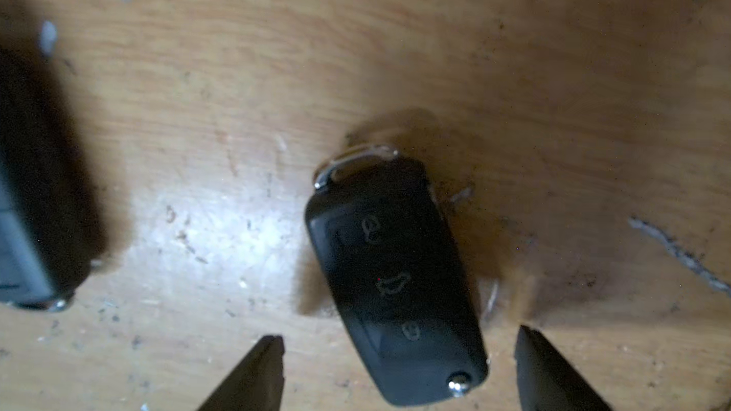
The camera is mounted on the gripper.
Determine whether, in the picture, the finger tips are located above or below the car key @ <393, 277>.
below
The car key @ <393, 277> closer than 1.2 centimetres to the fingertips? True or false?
false
